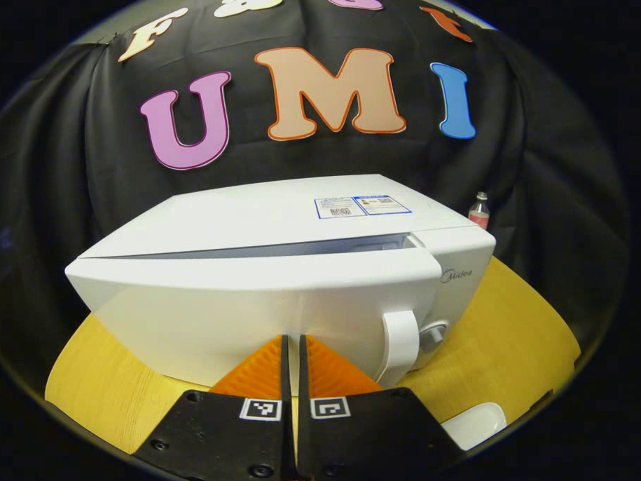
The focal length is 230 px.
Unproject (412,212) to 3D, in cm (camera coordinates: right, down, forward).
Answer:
(8.1, -2.7, 18.3)

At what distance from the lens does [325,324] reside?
0.13m

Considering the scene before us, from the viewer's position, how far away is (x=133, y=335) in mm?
145

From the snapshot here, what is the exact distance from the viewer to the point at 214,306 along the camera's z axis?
0.385ft

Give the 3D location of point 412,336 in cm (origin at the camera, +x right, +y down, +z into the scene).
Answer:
(5.8, 6.5, 11.8)

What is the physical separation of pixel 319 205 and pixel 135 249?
6.85 inches

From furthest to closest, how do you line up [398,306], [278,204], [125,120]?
[125,120]
[278,204]
[398,306]

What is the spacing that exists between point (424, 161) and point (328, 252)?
1.654ft

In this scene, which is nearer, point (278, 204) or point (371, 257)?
point (371, 257)

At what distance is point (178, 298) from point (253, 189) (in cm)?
21.6

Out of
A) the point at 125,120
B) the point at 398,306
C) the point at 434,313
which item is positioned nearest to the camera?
the point at 398,306

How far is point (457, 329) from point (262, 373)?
14.39 inches

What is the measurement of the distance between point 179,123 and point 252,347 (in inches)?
23.97

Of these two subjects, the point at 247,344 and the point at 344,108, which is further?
the point at 344,108

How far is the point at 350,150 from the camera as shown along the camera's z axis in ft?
1.62

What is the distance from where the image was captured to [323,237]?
0.15 metres

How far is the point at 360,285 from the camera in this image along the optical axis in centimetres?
11.4

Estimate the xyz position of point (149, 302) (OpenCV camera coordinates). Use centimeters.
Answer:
(-11.7, 5.0, 11.6)

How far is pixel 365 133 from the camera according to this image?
0.47 meters

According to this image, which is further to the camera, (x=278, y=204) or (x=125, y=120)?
(x=125, y=120)

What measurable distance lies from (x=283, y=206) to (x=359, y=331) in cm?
14.4

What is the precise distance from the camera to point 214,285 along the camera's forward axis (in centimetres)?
11.0

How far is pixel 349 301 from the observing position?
119mm
